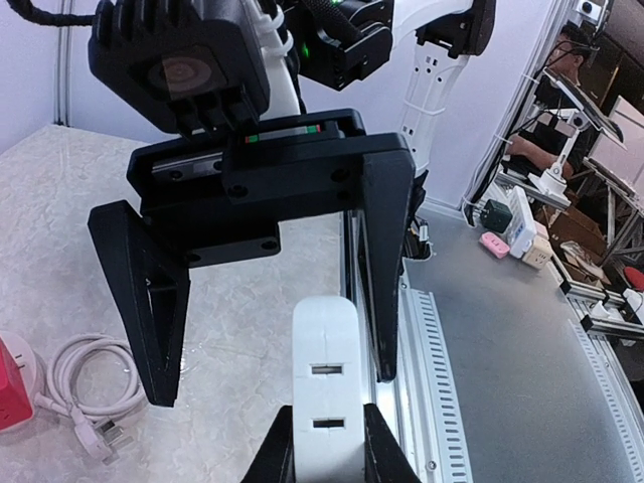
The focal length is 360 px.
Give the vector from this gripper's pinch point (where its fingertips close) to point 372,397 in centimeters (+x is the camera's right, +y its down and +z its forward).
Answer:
(5.4, 12.1, 27.2)

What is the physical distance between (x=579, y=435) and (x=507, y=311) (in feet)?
0.831

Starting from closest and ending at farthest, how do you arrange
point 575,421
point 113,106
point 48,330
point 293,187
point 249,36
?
point 249,36 → point 293,187 → point 48,330 → point 575,421 → point 113,106

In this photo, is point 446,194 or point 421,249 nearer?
point 421,249

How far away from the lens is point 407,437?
0.333 m

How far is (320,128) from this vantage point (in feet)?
0.440

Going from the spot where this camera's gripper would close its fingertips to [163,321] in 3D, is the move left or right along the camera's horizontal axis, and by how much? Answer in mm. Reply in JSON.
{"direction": "left", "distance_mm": 71}

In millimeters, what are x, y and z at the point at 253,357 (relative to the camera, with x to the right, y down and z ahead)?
(-76, 125, 367)

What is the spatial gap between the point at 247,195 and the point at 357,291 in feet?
1.272

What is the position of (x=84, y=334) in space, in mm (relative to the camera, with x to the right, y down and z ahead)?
(-256, 99, 313)

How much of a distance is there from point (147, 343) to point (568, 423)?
1.815ft

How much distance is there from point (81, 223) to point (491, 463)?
62.3 centimetres

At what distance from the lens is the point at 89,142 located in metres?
0.608

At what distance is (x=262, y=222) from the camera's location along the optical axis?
6.37 inches

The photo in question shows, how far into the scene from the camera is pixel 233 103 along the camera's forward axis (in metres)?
0.088

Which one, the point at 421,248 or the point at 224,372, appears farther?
the point at 421,248

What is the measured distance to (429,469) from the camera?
1.004ft

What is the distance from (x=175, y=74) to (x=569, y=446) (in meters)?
0.571

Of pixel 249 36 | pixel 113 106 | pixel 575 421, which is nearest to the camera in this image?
pixel 249 36

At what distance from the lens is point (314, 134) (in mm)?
129

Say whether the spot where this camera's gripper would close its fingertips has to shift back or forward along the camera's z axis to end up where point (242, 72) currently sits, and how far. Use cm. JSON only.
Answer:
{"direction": "back", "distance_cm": 1.8}

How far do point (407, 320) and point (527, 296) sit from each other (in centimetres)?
31.8

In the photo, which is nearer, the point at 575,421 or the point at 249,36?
the point at 249,36

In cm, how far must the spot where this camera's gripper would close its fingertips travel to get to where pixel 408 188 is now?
7.8

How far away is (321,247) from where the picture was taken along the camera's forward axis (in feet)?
1.831

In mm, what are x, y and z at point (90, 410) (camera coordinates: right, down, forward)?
(-213, 153, 251)

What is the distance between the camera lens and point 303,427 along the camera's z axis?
0.238 feet
